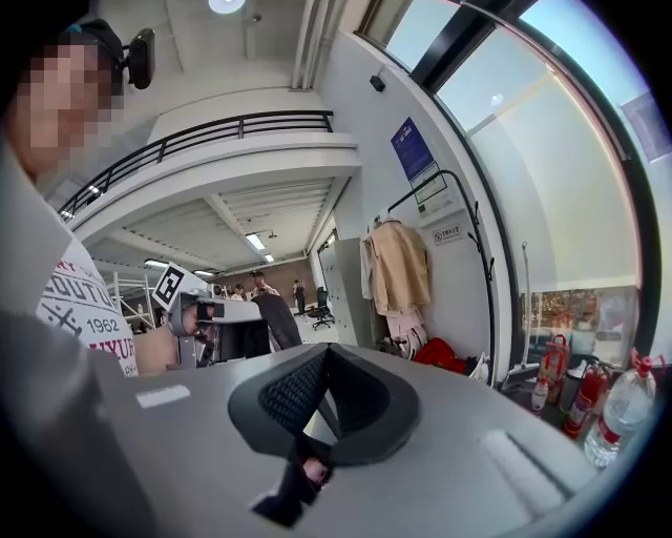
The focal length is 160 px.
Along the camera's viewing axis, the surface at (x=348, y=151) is 183 cm out.
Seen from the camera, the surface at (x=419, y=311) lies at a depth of 142 cm.
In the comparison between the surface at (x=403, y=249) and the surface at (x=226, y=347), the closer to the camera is the surface at (x=226, y=347).
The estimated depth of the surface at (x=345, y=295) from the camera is 209 cm.
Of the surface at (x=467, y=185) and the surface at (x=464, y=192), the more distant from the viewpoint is the surface at (x=467, y=185).
